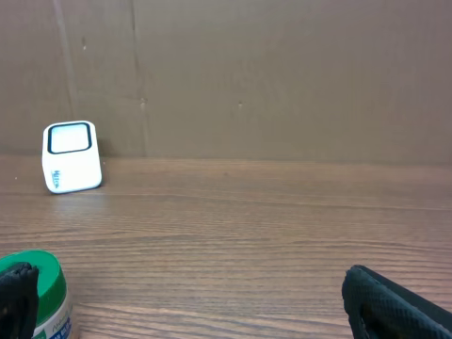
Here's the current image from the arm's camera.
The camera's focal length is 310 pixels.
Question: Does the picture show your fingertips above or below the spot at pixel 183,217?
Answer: below

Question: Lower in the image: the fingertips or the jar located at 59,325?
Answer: the jar located at 59,325

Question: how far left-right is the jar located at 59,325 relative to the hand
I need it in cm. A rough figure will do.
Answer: left: 11 cm

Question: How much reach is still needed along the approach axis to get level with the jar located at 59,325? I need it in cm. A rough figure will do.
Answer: 9 cm

